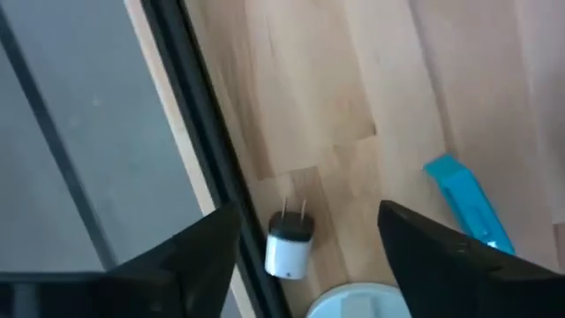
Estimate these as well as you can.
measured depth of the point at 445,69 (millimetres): 168
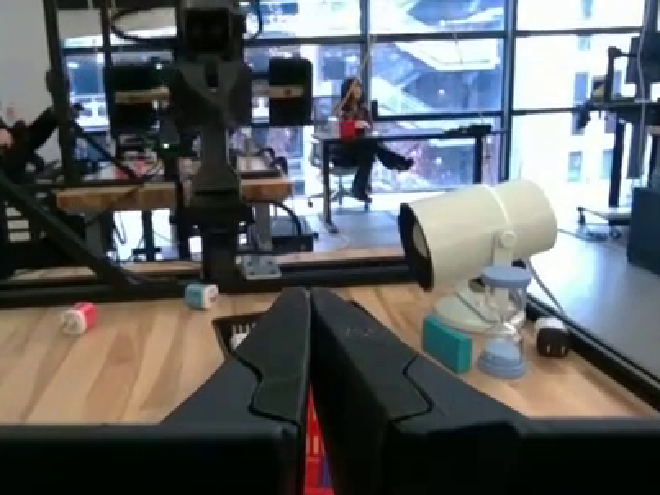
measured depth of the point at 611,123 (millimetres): 3845
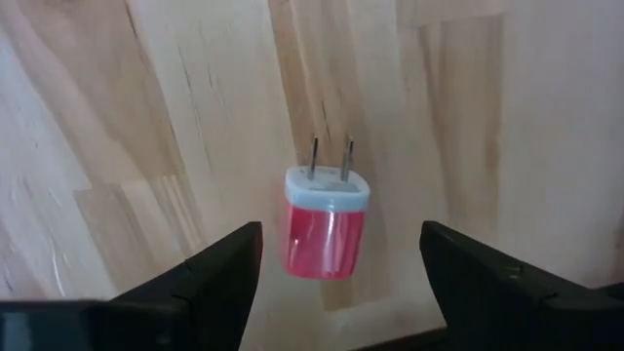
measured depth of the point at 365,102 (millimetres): 123
